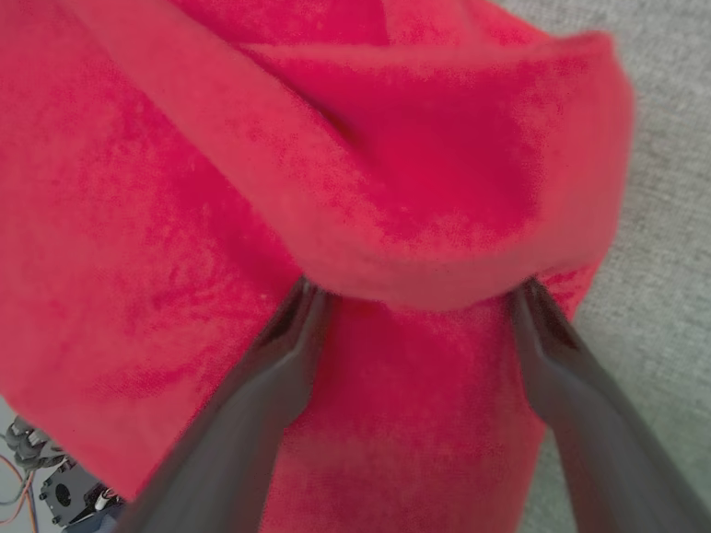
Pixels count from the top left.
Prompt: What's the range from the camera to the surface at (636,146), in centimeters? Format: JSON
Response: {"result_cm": 7.8}

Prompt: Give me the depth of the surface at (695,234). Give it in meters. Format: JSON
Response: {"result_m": 0.075}

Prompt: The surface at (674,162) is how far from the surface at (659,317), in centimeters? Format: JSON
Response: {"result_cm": 2.9}

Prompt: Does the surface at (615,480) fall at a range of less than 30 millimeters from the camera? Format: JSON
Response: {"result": false}

